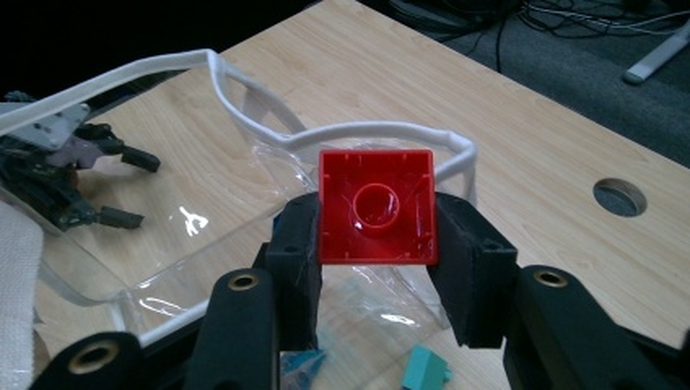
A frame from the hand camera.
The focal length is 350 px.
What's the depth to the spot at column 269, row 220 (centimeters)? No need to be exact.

Estimated at 38 cm.

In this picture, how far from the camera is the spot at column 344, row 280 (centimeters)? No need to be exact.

Looks like 33 cm.

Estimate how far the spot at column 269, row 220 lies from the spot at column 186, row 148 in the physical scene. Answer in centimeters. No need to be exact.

About 16 cm apart.

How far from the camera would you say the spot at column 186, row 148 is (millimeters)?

It's 446 mm away.

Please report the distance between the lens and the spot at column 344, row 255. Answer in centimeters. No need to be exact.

10 cm, roughly.

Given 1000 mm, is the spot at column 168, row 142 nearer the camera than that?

Yep.

